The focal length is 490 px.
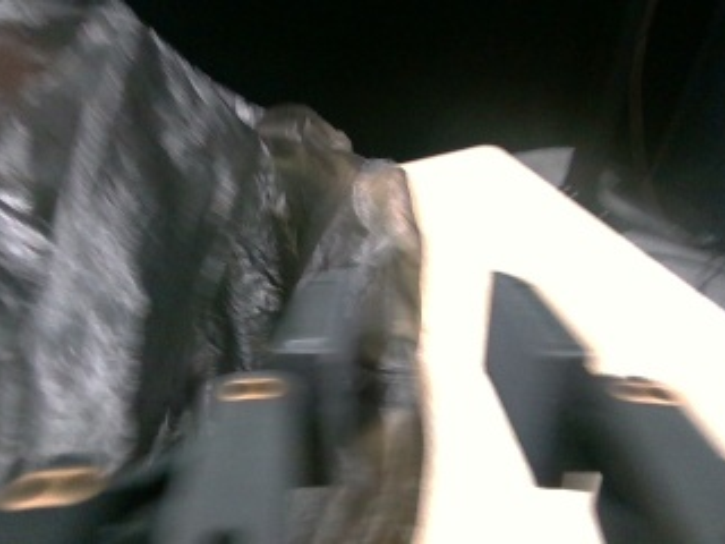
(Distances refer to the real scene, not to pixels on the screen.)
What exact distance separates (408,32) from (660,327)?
0.974 metres

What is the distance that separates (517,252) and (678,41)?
114.9 centimetres

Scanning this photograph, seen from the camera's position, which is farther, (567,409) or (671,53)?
(671,53)

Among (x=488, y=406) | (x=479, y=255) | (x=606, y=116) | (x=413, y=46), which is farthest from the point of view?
(x=606, y=116)

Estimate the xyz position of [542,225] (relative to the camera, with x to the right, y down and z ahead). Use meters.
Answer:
(0.200, -0.052, 0.544)

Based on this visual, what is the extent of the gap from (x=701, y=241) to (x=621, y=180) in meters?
0.299

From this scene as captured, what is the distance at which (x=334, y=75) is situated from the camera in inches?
46.05

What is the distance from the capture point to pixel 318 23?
1.082m

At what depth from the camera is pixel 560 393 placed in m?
0.070

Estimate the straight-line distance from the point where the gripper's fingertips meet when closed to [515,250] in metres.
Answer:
0.429

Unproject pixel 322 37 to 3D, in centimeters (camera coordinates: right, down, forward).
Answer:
(-8.9, -52.7, 110.4)

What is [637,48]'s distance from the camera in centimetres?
130.5

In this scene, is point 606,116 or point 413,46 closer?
point 413,46

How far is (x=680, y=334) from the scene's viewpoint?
41.9cm

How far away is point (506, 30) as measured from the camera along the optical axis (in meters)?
1.247

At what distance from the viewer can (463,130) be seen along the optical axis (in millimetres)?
1393

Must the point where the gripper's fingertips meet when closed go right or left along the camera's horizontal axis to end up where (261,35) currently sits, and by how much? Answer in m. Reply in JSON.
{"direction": "left", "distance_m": 0.227}

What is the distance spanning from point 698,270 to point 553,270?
125.7 centimetres

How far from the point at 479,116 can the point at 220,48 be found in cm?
71.6

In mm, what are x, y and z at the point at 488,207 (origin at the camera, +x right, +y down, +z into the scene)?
(148, -76, 576)

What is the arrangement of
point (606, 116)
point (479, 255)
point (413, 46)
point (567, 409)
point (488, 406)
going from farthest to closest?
point (606, 116) → point (413, 46) → point (479, 255) → point (488, 406) → point (567, 409)

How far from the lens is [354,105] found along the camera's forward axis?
1235mm

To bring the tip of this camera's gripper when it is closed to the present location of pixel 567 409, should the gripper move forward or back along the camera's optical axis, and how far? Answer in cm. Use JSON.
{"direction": "back", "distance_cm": 4.2}

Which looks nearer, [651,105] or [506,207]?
[506,207]

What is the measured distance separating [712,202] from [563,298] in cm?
129.0

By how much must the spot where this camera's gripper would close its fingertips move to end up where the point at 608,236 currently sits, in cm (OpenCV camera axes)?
(25.5, -4.4, 41.4)

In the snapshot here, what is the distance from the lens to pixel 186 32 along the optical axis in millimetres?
1006
